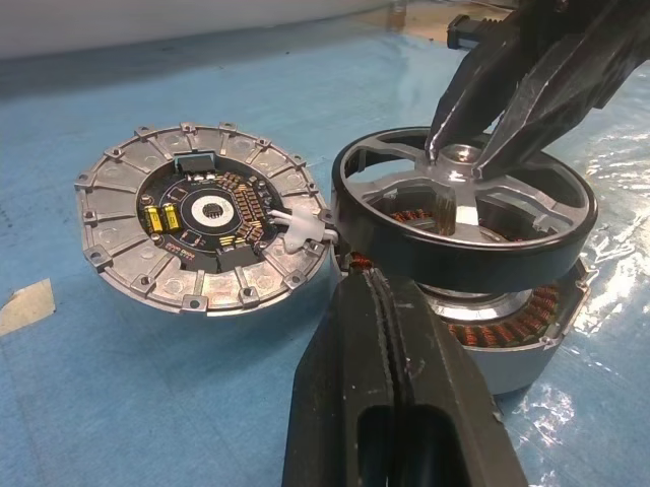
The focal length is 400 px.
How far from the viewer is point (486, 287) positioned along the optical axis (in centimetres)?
10.6

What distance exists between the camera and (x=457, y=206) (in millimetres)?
115

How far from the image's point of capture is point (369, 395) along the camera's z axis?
0.191 ft

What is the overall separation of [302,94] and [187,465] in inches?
13.82

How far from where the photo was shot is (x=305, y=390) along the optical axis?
6.4 centimetres

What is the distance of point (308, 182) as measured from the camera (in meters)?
0.173

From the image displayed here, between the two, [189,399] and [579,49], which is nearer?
[579,49]

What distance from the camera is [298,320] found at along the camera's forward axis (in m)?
0.170

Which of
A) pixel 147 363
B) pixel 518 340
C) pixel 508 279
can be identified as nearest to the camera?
pixel 508 279

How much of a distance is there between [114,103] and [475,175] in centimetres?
36.4

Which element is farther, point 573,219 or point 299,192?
point 299,192

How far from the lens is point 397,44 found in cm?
57.6

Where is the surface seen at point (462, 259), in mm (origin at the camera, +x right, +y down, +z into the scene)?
(35, 4, 101)

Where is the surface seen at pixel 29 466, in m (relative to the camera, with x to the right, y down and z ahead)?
(-0.095, 0.071, 0.125)

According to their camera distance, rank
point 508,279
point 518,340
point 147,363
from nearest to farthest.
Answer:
point 508,279, point 518,340, point 147,363

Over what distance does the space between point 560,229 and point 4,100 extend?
1.513ft

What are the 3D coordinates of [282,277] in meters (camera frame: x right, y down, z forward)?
(-0.015, 0.012, 0.142)

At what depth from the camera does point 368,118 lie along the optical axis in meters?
0.350

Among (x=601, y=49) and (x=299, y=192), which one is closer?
(x=601, y=49)

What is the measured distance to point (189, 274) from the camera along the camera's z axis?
0.133m

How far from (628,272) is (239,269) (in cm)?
19.3

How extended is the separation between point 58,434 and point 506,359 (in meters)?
0.150

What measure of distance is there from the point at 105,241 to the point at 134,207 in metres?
0.018
